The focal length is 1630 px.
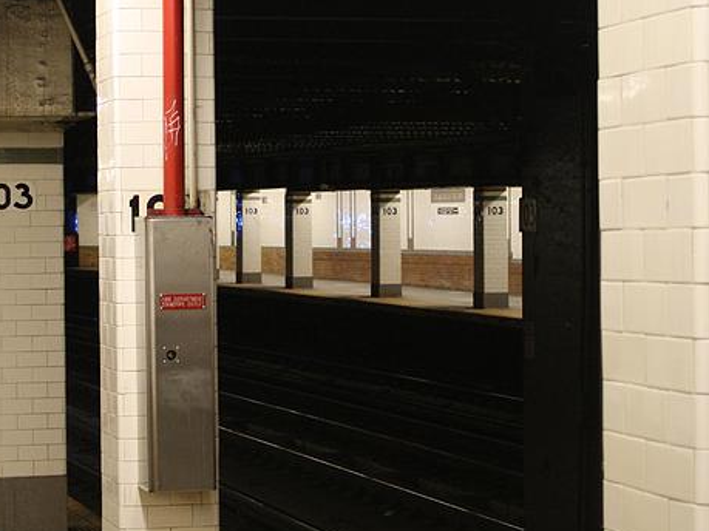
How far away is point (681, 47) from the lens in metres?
3.91

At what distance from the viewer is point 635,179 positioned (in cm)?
413

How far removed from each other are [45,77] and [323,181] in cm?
2467

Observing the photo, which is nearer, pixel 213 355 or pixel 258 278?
pixel 213 355

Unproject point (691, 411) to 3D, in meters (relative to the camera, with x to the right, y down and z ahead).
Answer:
(0.79, 0.34, 3.90)

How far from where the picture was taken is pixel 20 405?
436 inches

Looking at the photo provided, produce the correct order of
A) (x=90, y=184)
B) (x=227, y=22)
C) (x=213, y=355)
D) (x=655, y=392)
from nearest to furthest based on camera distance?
(x=655, y=392) → (x=213, y=355) → (x=227, y=22) → (x=90, y=184)

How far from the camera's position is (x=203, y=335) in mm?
7267

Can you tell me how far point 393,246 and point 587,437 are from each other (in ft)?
98.5

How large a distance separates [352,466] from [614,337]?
45.5 ft

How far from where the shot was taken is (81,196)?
4967 cm

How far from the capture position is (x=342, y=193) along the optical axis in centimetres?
5012

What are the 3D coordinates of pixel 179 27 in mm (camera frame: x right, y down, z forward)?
(-775, -1063, 7222)

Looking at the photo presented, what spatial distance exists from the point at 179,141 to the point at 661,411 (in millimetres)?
3705

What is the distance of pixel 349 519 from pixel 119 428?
785cm

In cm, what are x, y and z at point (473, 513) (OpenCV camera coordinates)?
(104, 218, 1453)

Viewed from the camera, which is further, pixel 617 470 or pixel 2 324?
pixel 2 324

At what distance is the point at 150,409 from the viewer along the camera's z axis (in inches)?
287

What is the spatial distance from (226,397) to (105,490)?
58.9 ft

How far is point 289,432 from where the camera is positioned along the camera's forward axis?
2129 centimetres

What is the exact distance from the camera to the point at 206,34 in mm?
7445

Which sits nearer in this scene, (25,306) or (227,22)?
(25,306)

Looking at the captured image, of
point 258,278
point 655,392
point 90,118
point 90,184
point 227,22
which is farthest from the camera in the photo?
point 258,278
